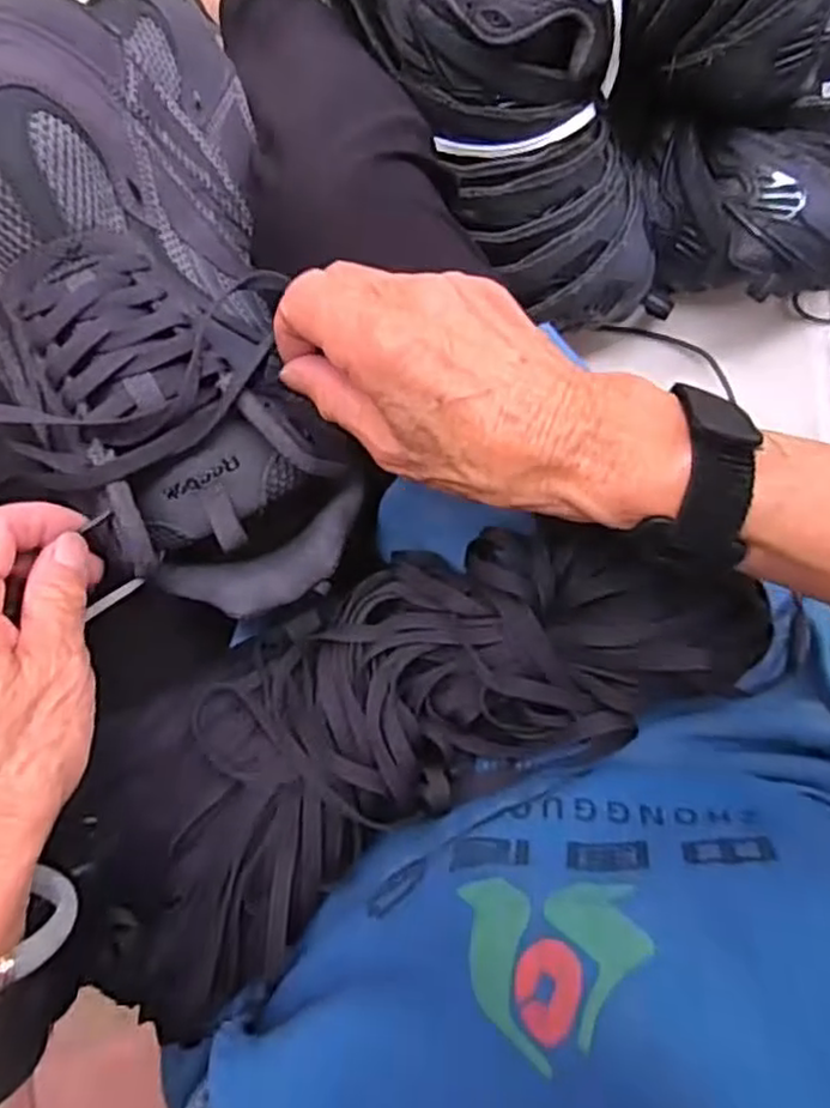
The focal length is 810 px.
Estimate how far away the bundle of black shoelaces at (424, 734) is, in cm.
34.4
